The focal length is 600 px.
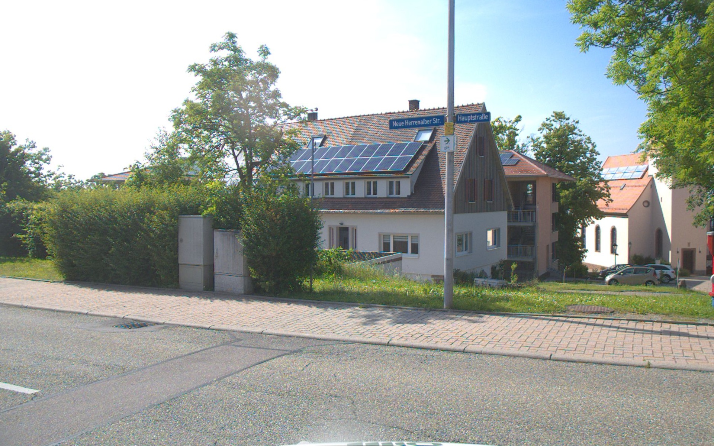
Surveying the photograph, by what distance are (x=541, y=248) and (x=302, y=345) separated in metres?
52.0

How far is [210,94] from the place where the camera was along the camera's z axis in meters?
13.3

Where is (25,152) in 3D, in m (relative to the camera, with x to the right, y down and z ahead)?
(-19.87, -3.73, 35.33)

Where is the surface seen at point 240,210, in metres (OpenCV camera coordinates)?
(-2.51, -0.17, 12.29)

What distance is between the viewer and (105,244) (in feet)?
45.5

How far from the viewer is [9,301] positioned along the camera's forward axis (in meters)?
12.2

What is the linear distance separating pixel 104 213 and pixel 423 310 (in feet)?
27.6

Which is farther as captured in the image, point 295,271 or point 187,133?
point 187,133

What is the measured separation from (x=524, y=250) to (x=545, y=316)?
52158 millimetres

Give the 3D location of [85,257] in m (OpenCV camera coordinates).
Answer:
(-6.71, 0.88, 14.53)

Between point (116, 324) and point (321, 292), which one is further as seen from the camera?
point (321, 292)

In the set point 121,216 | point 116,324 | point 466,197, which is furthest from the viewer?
point 466,197

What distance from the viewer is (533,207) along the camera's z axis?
58757 mm

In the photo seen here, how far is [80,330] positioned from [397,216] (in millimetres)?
27489

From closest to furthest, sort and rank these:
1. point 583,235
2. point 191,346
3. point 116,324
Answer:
1. point 191,346
2. point 116,324
3. point 583,235

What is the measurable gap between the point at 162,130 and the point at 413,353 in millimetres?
21843

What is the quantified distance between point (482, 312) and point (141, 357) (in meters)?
4.96

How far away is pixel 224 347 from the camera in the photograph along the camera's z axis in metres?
7.48

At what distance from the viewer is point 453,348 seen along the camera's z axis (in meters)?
7.25

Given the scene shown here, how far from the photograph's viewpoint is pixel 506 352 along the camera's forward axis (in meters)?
6.95

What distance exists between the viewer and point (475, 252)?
3756 centimetres

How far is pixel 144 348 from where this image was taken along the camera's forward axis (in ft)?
24.5

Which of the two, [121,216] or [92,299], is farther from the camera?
[121,216]
